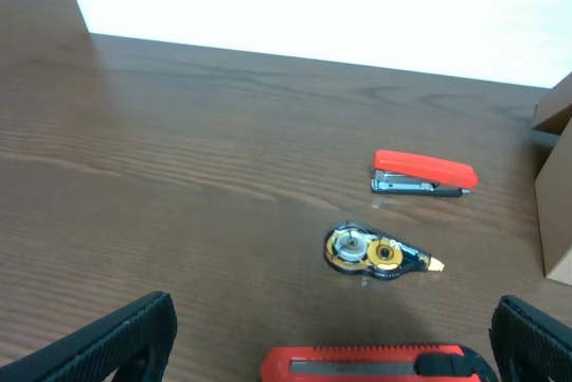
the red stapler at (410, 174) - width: 3.8 centimeters
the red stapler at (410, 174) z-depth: 33.4 centimeters
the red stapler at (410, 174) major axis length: 9.8 centimeters
